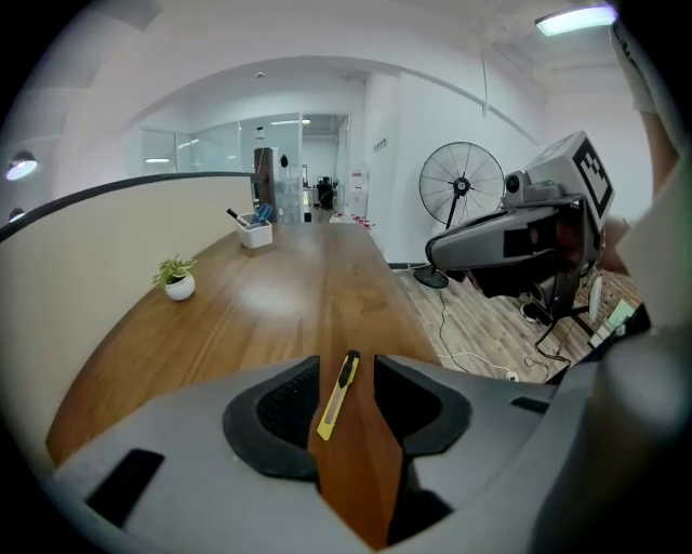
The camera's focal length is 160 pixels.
Prompt: Estimate how far the spot at pixel [478, 238] lies from the spot at pixel [332, 311] in the physical scene.
Response: 21.3 centimetres

Prompt: closest to cam between the spot at pixel [260, 285] and the spot at pixel [449, 328]?
Response: The spot at pixel [260, 285] is closest.

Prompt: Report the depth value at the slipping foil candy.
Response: No slipping foil candy in view, so I can't say.

Prompt: What's the 3D distance the spot at pixel [363, 399] to the brown wooden table at pixel [269, 314]?
Response: I'd say 18.3 centimetres.

Prompt: Tell me how far into the scene the slim yellow-and-black utility knife sits, measured from the camera.
Response: Approximately 14.4 centimetres.

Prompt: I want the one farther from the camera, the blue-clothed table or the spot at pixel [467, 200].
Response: I don't see the blue-clothed table anywhere in the frame.

